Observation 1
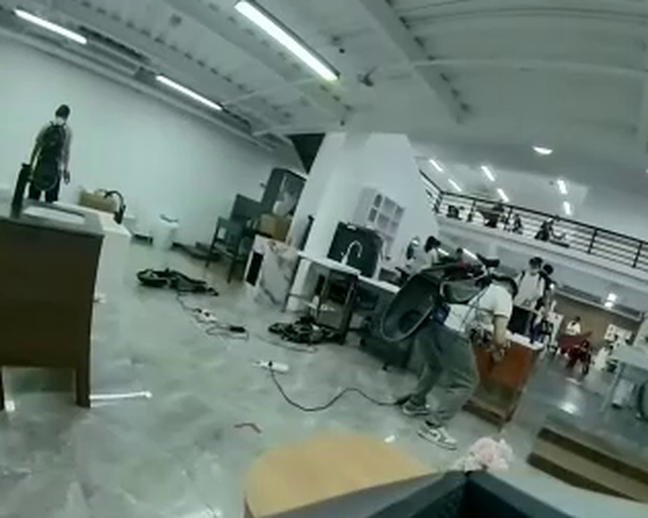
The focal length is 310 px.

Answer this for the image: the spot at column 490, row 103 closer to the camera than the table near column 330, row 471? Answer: no
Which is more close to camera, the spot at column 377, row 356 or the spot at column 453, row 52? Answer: spot at column 453, row 52
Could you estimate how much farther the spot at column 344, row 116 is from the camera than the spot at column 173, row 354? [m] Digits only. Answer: 2.27
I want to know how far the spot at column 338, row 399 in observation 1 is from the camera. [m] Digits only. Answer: 2.00
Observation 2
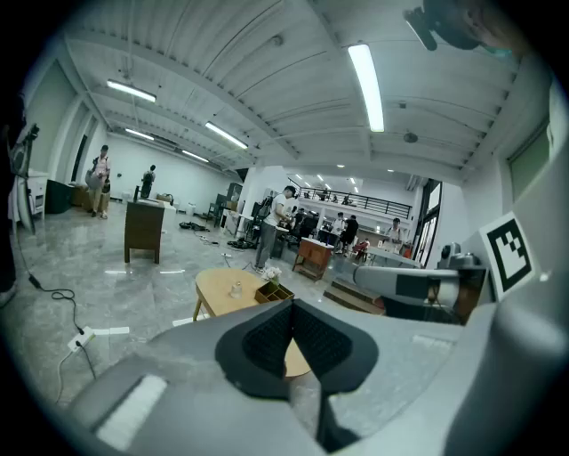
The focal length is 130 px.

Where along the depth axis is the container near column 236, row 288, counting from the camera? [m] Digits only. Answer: 0.75
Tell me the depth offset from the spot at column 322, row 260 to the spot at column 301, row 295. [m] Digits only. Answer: -0.53
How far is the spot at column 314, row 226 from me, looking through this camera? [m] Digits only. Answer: 3.68
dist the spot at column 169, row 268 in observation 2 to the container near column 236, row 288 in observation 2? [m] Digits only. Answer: 1.37
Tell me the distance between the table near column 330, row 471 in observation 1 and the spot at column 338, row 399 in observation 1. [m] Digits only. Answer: 1.39
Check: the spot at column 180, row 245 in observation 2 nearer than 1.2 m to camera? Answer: no
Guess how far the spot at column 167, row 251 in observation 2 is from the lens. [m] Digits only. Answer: 1.73
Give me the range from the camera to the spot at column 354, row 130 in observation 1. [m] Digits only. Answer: 4.28
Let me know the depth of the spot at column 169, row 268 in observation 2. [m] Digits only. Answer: 1.37
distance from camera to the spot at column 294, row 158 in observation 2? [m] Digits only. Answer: 3.22
